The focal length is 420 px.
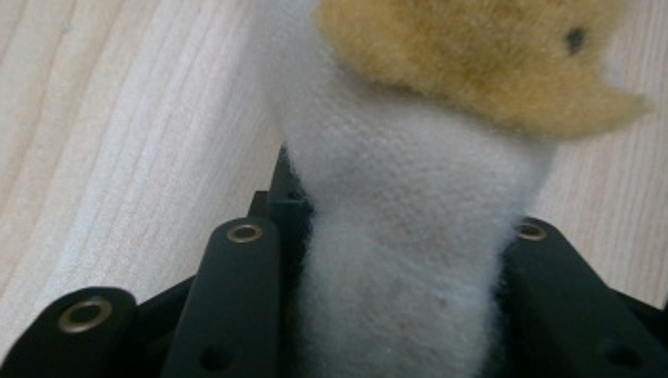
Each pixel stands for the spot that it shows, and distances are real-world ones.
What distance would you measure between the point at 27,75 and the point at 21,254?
0.056m

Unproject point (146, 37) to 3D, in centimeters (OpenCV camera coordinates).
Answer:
(-6.1, -5.0, 13.3)

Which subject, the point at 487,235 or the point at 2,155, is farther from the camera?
the point at 2,155

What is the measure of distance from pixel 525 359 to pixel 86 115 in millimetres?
132

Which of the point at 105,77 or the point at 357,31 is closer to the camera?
the point at 357,31

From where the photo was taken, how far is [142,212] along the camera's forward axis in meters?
0.120

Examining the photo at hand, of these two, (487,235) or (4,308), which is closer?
(487,235)

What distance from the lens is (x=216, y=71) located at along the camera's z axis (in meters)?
0.131

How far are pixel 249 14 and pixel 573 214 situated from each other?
0.121 m

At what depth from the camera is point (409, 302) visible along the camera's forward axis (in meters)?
0.065

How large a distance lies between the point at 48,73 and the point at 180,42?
42 mm

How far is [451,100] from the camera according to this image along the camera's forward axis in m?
0.063

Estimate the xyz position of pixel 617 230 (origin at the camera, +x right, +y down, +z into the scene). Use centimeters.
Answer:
(8.5, 1.2, 12.4)

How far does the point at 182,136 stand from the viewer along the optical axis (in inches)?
4.95

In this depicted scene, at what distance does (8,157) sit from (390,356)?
0.125m

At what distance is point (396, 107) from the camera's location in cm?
6.4

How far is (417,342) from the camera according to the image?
0.065 meters

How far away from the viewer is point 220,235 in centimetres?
8.0

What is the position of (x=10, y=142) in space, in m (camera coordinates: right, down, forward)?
(-0.097, -0.014, 0.123)

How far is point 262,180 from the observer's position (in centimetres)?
12.3
